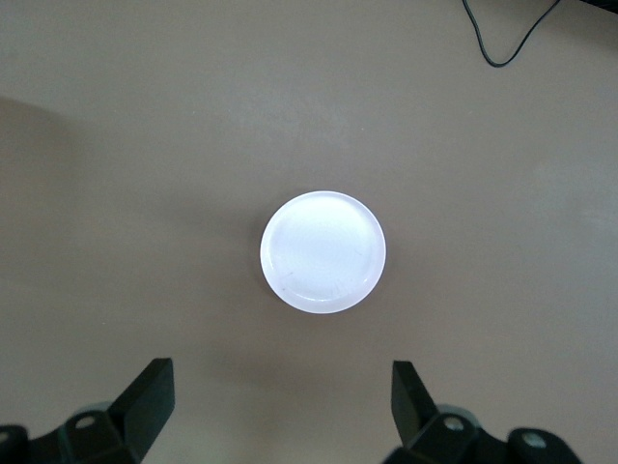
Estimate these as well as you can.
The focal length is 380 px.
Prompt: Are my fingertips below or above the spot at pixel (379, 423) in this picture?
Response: Above

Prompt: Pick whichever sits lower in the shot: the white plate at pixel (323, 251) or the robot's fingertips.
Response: The robot's fingertips

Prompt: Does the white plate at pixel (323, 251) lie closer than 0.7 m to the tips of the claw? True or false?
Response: True

